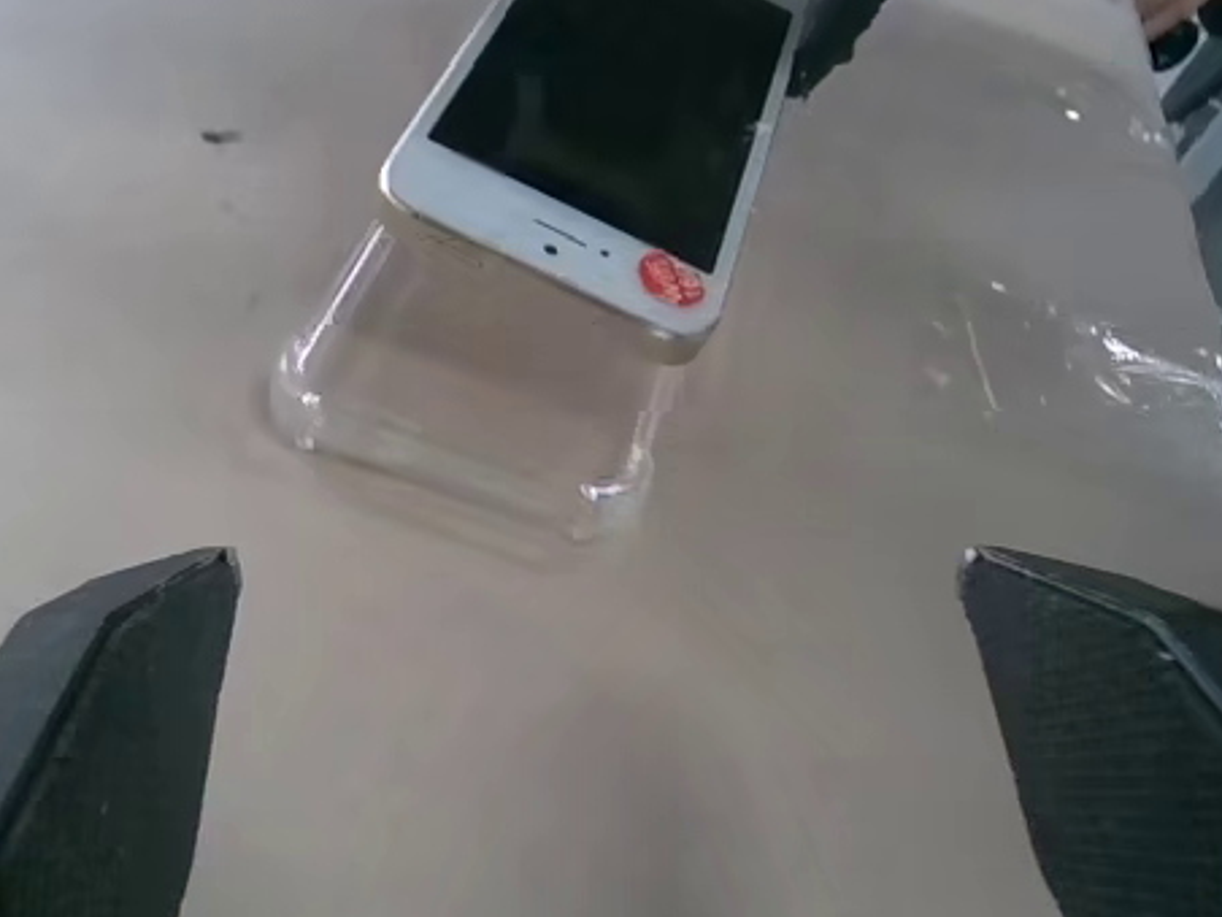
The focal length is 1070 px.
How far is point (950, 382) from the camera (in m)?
0.206
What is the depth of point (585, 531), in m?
0.163
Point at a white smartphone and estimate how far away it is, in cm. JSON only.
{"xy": [593, 133], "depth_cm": 17.7}
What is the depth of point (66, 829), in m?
0.064
